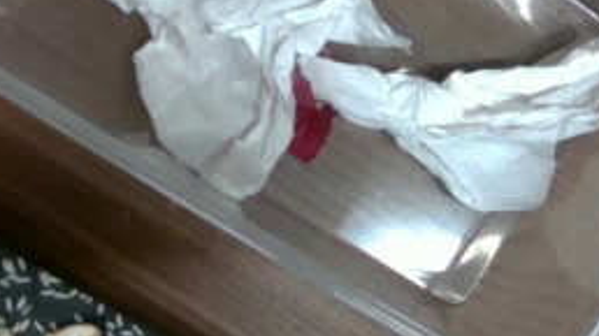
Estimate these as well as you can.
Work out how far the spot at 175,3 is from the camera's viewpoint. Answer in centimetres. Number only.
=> 31.4
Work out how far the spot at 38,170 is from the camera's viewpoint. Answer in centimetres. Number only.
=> 34.8
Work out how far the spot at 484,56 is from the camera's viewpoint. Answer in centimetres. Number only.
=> 36.0
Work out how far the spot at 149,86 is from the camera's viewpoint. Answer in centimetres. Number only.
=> 31.8
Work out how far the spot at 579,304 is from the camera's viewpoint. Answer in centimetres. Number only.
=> 36.5
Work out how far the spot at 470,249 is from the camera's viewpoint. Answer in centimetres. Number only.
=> 36.1
